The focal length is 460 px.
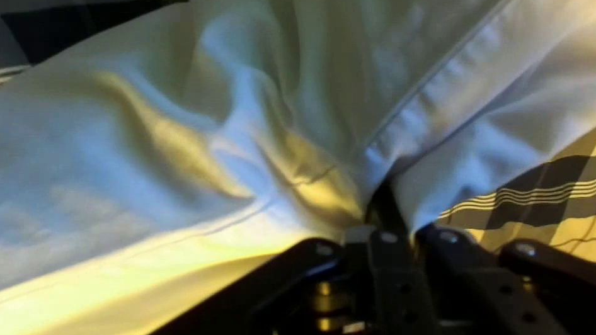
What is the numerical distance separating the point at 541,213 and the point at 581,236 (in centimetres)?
14.0

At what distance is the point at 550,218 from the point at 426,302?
86.7cm

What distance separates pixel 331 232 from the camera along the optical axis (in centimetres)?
17.0

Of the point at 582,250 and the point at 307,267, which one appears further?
the point at 582,250

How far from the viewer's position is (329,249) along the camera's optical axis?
12.0 cm

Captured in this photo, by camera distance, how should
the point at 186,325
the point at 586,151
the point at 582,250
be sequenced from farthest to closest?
the point at 582,250 > the point at 586,151 > the point at 186,325

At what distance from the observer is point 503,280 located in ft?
0.326

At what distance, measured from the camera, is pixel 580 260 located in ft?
0.382

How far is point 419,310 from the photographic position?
0.295 ft

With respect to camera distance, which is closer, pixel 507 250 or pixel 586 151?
pixel 507 250

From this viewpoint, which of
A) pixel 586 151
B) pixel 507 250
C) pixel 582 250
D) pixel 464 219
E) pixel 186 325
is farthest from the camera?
pixel 582 250

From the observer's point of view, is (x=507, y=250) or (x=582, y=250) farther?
(x=582, y=250)

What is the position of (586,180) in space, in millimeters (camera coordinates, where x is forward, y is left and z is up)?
(777, -488, -22)

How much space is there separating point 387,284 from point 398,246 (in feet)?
0.083

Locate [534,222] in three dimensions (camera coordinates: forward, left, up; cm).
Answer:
(84.4, -43.5, -10.1)

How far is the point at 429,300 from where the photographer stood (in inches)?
3.67

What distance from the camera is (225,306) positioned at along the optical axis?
0.322 ft

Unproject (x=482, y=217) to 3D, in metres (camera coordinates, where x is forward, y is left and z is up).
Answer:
(0.819, -0.328, -0.089)

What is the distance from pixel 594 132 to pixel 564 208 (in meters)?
0.177

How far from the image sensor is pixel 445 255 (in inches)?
4.66

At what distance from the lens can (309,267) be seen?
0.112m

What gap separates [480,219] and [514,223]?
72 mm

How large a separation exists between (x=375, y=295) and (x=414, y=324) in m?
0.012
